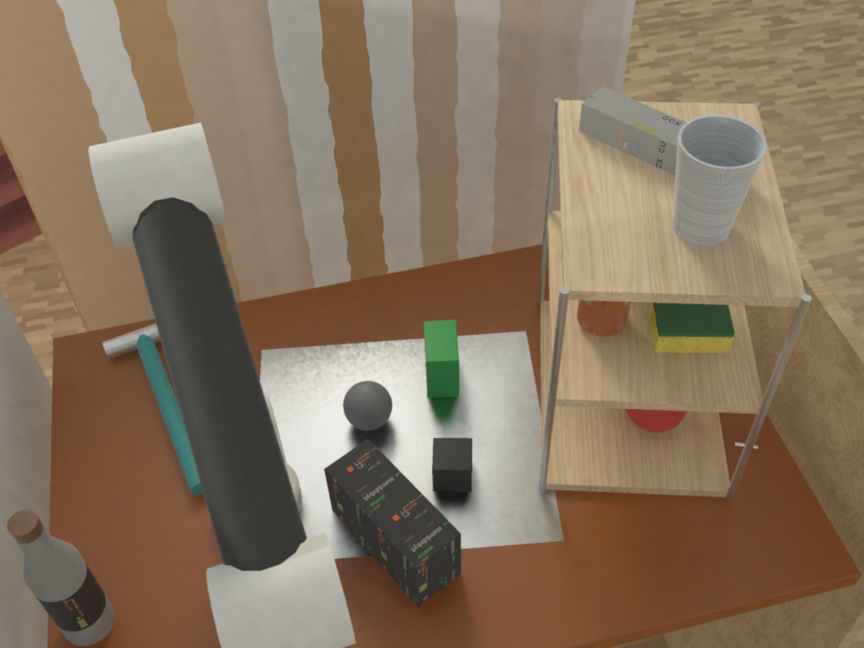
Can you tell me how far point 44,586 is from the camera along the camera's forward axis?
1017mm

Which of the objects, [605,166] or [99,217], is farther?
[99,217]

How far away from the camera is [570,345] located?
3.788ft

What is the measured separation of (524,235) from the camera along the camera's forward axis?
1.82 metres

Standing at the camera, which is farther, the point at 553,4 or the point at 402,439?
the point at 553,4

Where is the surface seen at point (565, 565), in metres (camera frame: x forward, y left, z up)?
(1.176, -0.162, -0.293)

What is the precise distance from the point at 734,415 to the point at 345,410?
1.727ft

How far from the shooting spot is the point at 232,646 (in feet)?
2.29

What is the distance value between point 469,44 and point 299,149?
0.32 metres

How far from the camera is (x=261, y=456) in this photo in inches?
29.49

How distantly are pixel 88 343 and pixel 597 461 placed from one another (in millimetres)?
757

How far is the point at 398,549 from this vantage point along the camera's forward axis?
3.568 ft

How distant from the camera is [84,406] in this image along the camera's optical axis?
1355mm

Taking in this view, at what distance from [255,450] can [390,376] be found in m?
0.63

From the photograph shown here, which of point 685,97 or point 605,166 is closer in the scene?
point 605,166

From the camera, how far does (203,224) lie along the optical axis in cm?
80.3

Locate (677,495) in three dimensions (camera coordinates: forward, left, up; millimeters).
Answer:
(1237, -313, -218)
